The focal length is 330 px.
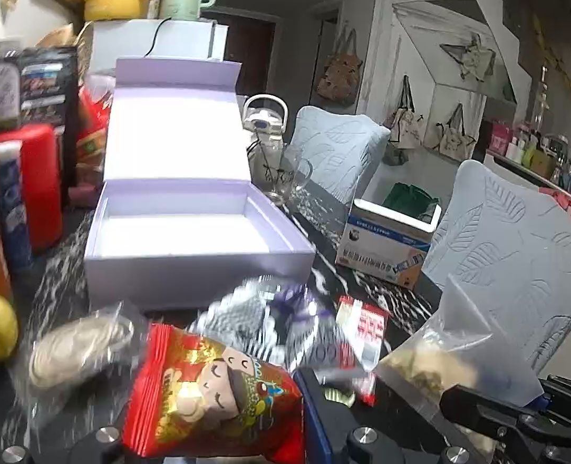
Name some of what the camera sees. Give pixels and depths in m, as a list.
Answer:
- blurred checked cloth (261, 318): 0.227 m
- open lilac box (197, 259): 0.275 m
- black marble-patterned table (66, 259): 0.315 m
- red snack packet (219, 402): 0.077 m
- blue tube (13, 206): 0.248 m
- red canister (42, 185): 0.297 m

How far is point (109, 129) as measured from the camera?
442 millimetres

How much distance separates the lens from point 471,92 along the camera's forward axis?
2.26 meters

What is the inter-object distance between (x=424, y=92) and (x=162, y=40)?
1939 mm

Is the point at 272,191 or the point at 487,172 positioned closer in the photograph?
the point at 272,191

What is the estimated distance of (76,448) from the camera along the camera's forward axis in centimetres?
5.4

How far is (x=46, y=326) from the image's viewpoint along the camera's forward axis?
219 mm

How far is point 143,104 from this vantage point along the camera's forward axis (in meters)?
0.49

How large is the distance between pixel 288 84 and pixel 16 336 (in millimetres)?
3762

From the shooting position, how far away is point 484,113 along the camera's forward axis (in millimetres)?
2343

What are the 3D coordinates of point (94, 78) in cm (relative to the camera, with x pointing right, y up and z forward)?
(-38.7, 35.5, 55.7)

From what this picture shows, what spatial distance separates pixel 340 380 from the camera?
0.711 ft

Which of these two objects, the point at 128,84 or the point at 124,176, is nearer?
the point at 124,176

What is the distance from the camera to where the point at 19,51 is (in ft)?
0.77

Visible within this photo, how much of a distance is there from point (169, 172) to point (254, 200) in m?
0.13

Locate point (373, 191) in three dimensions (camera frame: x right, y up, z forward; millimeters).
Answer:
(652, 315, 2344)

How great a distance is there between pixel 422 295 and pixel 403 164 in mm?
2124

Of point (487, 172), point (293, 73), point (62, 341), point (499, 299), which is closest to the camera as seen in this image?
point (62, 341)
